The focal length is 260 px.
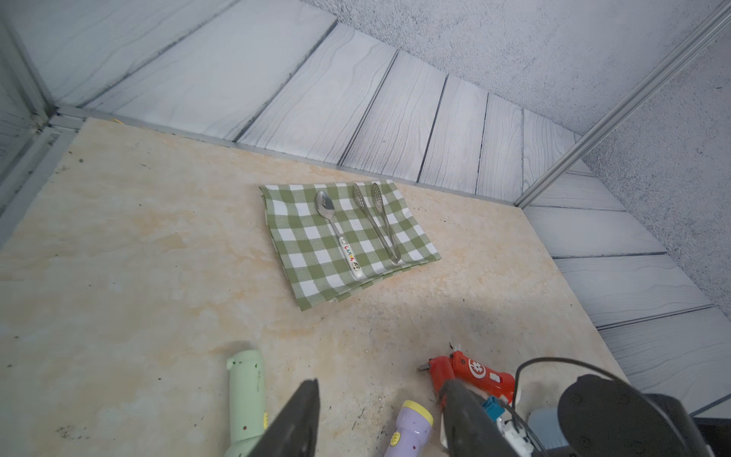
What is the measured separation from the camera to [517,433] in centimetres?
25.8

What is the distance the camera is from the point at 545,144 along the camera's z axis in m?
0.724

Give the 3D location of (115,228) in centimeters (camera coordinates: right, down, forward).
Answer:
(-34.3, -1.7, 33.8)

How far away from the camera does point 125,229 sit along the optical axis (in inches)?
13.45

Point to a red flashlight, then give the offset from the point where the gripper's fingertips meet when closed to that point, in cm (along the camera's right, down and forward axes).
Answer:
(474, 371), offset (15.9, 14.3, 31.3)

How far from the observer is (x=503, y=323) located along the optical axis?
53.9 centimetres

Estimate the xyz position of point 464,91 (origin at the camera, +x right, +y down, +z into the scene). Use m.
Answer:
(0.197, -0.308, 0.559)

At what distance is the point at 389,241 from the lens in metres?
0.521

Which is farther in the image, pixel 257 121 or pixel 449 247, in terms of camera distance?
pixel 449 247

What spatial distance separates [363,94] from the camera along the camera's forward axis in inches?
19.98

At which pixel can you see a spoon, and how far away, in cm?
(336, 234), 47.0 cm

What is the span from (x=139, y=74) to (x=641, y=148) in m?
1.061

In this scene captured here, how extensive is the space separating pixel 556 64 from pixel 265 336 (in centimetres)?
75.5

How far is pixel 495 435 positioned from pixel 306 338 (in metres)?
0.332

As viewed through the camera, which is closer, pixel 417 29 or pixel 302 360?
pixel 302 360

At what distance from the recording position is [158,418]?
0.260m

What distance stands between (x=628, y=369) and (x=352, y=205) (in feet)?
2.545

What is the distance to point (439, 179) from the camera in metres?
0.728

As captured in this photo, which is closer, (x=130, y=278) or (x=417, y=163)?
(x=130, y=278)
